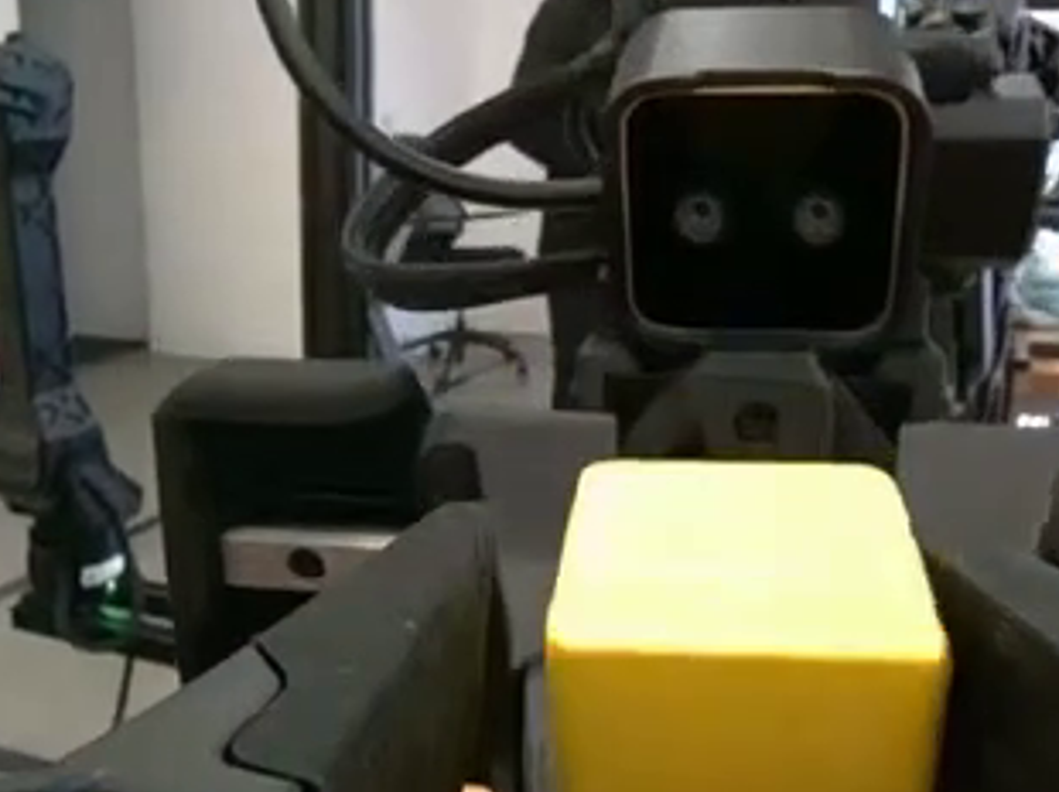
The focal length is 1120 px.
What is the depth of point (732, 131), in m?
0.171
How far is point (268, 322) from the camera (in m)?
4.585
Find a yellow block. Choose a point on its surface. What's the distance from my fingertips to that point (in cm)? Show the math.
Where the fingertips would meet: pixel (712, 552), depth ≈ 10.9 cm
Yellow block: pixel (743, 623), depth ≈ 8.4 cm
Forward = object depth - fingertip depth = 8.4 - 10.9 = -2.5 cm
Right of the fingertips ≈ 0.0 cm
Down from the fingertips ≈ 0.1 cm
Straight-line distance = √(forward² + right² + down²) = √((-2.5)² + 0.0² + 0.1²) = 2.5 cm
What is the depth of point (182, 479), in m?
0.177
